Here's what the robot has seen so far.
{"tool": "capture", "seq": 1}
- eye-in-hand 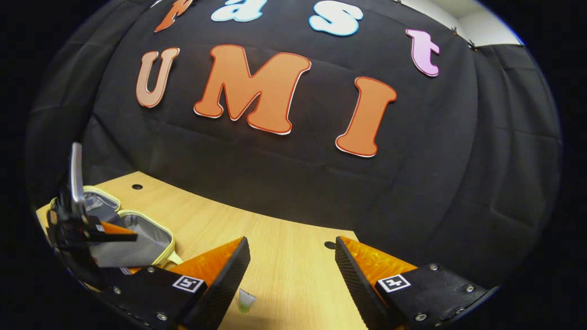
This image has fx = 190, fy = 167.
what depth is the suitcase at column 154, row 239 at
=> About 0.349 metres.
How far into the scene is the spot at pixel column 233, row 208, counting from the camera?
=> About 0.687 metres.
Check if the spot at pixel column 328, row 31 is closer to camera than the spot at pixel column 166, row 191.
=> Yes.
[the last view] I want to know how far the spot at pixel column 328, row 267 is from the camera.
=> About 0.474 metres.
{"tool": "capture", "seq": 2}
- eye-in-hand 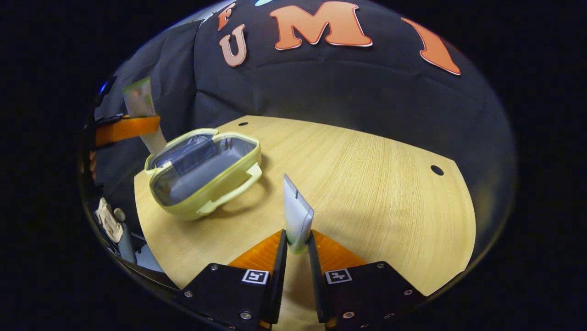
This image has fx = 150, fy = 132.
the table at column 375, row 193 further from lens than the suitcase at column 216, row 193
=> Yes.
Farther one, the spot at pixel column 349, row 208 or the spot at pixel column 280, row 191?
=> The spot at pixel column 280, row 191.
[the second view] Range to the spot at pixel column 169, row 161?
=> About 0.283 metres.
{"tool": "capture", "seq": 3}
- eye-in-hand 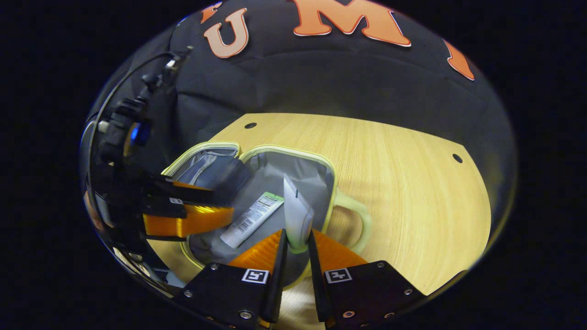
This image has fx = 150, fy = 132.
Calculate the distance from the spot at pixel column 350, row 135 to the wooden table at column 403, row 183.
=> About 0.238 metres.
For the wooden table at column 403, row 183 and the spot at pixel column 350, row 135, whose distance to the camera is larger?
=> The spot at pixel column 350, row 135.
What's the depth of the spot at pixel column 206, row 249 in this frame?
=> About 0.192 metres.
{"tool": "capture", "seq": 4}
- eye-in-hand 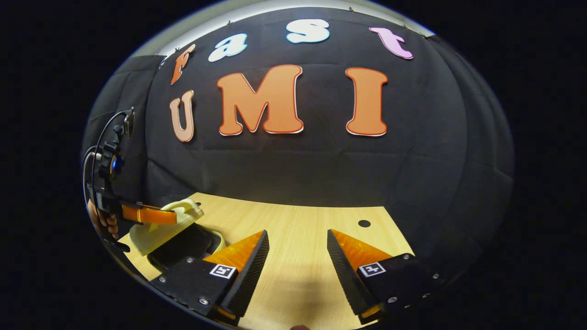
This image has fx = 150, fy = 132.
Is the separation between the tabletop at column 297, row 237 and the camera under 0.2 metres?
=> No.
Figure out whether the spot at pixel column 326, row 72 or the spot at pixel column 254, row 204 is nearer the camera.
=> The spot at pixel column 326, row 72.
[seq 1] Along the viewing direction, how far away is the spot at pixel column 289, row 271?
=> About 0.429 metres.
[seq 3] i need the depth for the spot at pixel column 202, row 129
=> About 0.717 metres.
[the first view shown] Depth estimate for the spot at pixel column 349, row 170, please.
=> About 0.606 metres.
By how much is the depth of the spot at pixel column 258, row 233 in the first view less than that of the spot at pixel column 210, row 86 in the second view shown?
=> 0.114 metres.
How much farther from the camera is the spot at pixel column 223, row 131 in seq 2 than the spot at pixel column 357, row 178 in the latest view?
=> 0.087 metres.
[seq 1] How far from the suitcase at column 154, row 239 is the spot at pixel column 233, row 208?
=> About 0.368 metres.
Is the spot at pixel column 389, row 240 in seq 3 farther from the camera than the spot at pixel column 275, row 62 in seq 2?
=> No.
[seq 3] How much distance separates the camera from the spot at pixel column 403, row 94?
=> About 0.319 metres.
